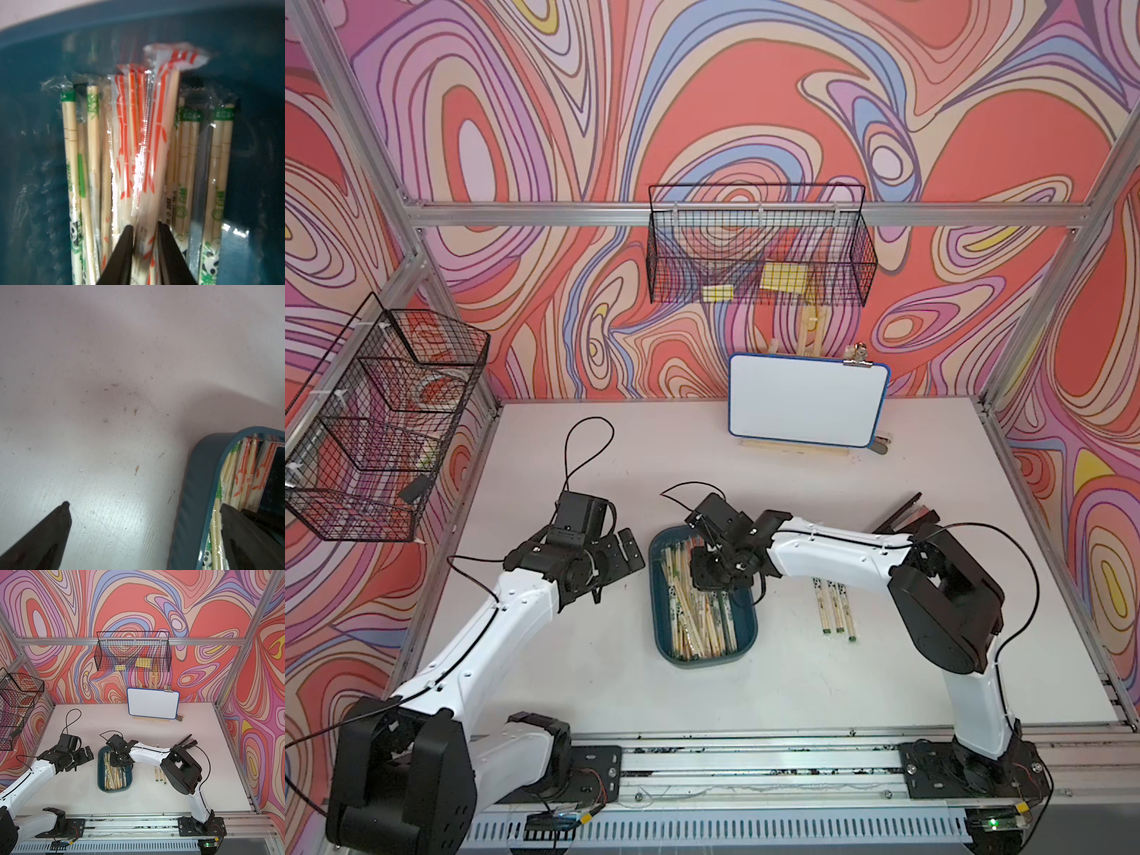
To be level with the storage box at 13,99, the gripper must still advance 2.1 cm.
Measured left/right from the fingertips, the storage box at 13,99 sits 7.2 cm to the left.
In the gripper's camera frame, the direction toward the storage box at 13,99 is up.
